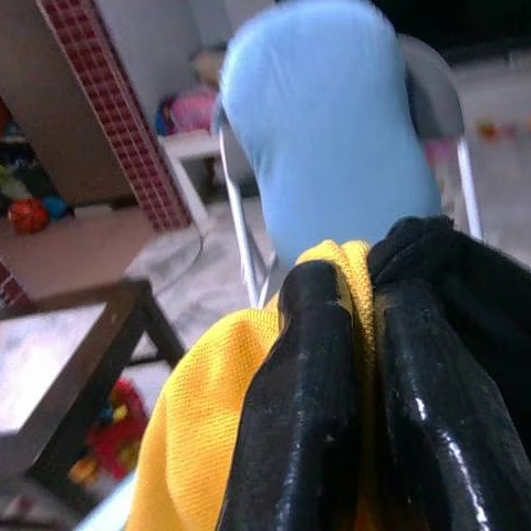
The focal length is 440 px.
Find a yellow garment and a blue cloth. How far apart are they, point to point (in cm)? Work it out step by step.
Yellow garment: pixel (193, 430), depth ≈ 9.1 cm
Blue cloth: pixel (315, 96), depth ≈ 72.3 cm
Difference across the image ≈ 31.9 cm
Depth difference = 72.3 - 9.1 = 63.2 cm
Distance = √(difference across the image² + depth difference²) = √(31.9² + 63.2²) = 70.8 cm
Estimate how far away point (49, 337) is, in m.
0.822
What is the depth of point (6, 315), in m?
0.925
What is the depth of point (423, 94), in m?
0.772
